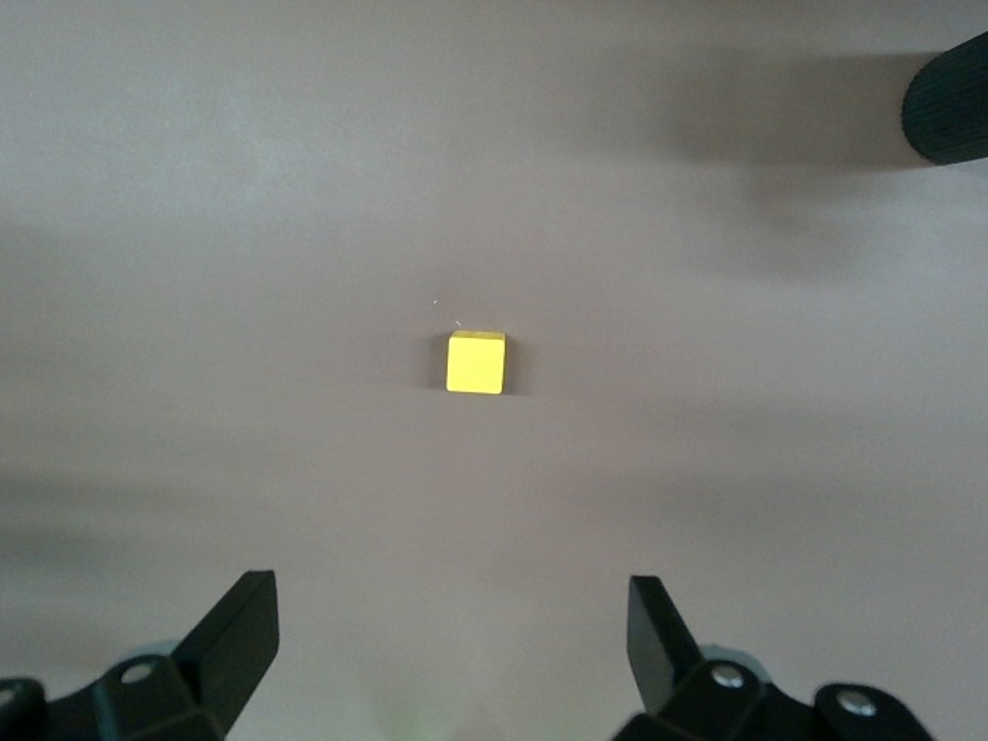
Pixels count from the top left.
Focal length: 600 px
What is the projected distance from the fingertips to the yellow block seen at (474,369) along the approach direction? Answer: 374 mm
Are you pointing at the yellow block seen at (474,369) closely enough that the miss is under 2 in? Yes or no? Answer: yes
